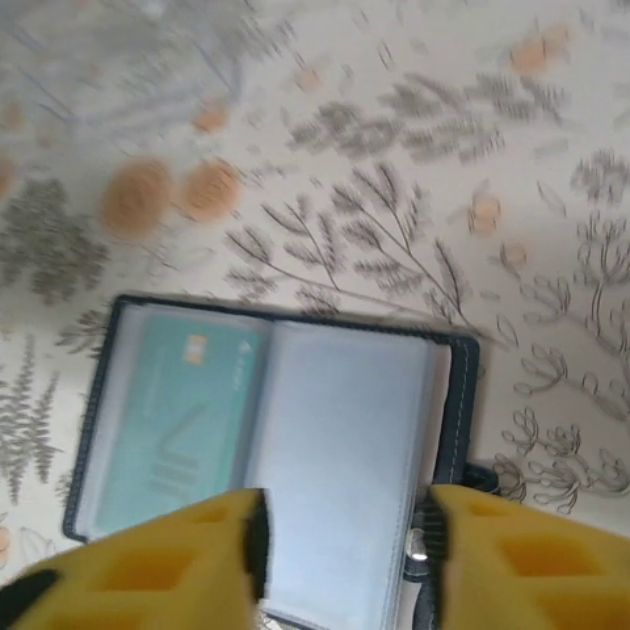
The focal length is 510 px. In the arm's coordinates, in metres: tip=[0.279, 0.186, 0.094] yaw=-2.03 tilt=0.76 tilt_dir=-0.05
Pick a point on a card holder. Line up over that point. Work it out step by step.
Card holder: pixel (125, 366)
Where the gripper would land: (427, 482)
Gap right in the image ≈ -0.121 m
Gap up in the image ≈ 0.044 m
Image right, in the arm's axes = (cos(yaw), sin(yaw)) = (cos(-2.03), sin(-2.03)) = (-0.443, -0.896)
Image up, in the arm's axes = (-sin(yaw), cos(yaw)) = (0.896, -0.443)
Move = gap right * image right + gap up * image up = -0.121 * (-0.443, -0.896) + 0.044 * (0.896, -0.443) = (0.093, 0.089) m
Target = tip + move = (0.279, 0.186) + (0.093, 0.089) = (0.372, 0.275) m
Length of the move = sqrt(0.093^2 + 0.089^2) = 0.129 m
Already lined up (within 0.02 m)? 0.129 >= 0.02, so no
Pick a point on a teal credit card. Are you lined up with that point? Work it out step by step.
Teal credit card: pixel (187, 416)
Where the gripper would land: (427, 482)
Gap right in the image ≈ -0.089 m
Gap up in the image ≈ 0.023 m
Image right, in the arm's axes = (cos(yaw), sin(yaw)) = (cos(-2.03), sin(-2.03)) = (-0.443, -0.896)
Image up, in the arm's axes = (-sin(yaw), cos(yaw)) = (0.896, -0.443)
Move = gap right * image right + gap up * image up = -0.089 * (-0.443, -0.896) + 0.023 * (0.896, -0.443) = (0.060, 0.070) m
Target = tip + move = (0.279, 0.186) + (0.060, 0.070) = (0.339, 0.256) m
Length of the move = sqrt(0.060^2 + 0.070^2) = 0.092 m
Lined up (within 0.02 m)? 0.092 >= 0.02, so no
